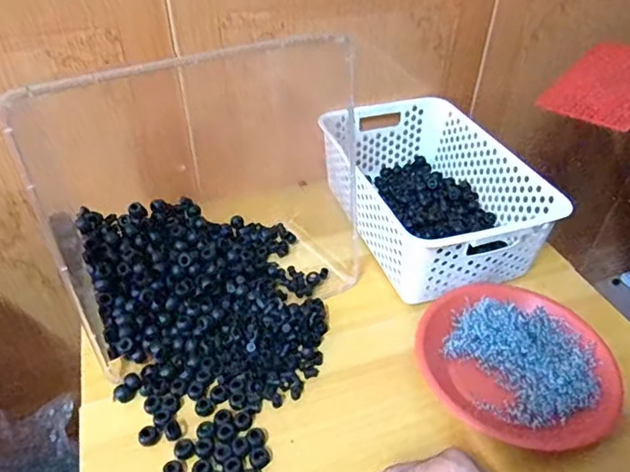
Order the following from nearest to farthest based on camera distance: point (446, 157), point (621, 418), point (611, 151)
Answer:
point (621, 418) → point (446, 157) → point (611, 151)

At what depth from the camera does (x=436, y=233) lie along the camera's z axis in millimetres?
642

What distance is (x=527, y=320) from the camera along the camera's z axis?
0.551 metres

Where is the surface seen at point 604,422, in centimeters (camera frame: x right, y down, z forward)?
(26.9, 17.3, 46.7)

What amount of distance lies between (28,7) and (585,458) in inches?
27.56

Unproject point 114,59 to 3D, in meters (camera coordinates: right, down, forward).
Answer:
(-0.232, -0.205, 0.582)

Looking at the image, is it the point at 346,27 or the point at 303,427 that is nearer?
the point at 303,427

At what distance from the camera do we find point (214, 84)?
2.091 feet

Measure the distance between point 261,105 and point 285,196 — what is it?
138 mm

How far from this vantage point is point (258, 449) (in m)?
0.448

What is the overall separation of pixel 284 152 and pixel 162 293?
28.6cm

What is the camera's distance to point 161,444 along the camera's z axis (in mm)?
458

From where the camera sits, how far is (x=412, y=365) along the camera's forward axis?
511mm

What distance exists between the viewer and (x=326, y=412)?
1.610 feet

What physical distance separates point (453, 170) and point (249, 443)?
0.480m

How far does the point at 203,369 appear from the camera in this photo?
0.509 meters

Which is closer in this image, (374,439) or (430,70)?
(374,439)

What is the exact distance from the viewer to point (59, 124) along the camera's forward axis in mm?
616

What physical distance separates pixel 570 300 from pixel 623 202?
26.87 inches

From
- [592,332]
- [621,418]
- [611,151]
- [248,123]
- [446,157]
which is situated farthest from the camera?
[611,151]

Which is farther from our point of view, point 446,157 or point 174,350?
point 446,157

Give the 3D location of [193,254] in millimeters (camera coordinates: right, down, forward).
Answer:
(-139, 21, 571)

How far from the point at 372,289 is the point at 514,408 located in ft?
0.671
